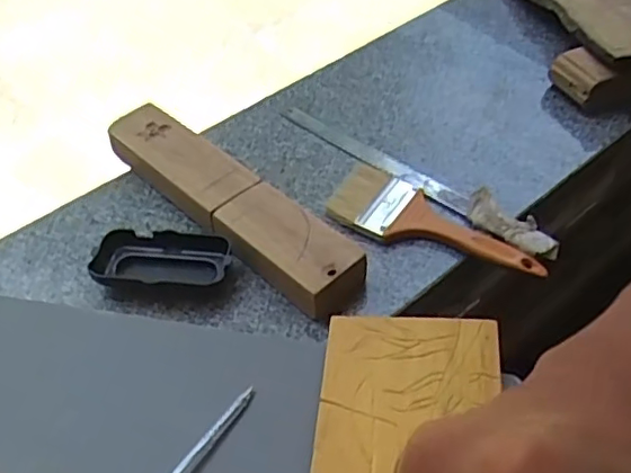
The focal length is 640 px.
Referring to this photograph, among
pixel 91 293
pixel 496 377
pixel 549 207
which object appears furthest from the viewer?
pixel 549 207

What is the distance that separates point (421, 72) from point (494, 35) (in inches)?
4.25

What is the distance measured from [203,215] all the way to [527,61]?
40.0cm

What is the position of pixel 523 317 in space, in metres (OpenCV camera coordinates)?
(0.410, 0.159, 1.266)

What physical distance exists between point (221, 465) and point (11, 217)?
1.95 meters

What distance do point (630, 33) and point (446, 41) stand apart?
0.626 ft

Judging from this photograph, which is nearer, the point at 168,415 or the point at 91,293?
the point at 168,415

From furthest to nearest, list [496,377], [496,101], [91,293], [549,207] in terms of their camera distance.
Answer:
[496,101] > [549,207] > [91,293] > [496,377]

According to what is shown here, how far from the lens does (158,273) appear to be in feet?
1.76

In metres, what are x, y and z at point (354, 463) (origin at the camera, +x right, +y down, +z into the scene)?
(0.023, 0.133, 0.375)

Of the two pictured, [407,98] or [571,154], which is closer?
[571,154]

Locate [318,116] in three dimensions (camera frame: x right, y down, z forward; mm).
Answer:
(3, -125, 668)

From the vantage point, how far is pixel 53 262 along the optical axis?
54.9cm

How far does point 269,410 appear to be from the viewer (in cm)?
42.6

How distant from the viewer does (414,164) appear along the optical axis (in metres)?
0.60

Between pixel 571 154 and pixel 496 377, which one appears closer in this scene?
pixel 496 377

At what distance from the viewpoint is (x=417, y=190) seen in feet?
1.86

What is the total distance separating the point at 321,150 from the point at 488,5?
0.33 meters

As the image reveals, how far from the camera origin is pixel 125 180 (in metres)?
0.61

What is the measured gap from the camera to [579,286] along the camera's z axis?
1.24 m

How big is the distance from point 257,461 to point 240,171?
25.5cm

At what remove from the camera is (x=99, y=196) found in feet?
1.97

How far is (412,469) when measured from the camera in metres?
0.14
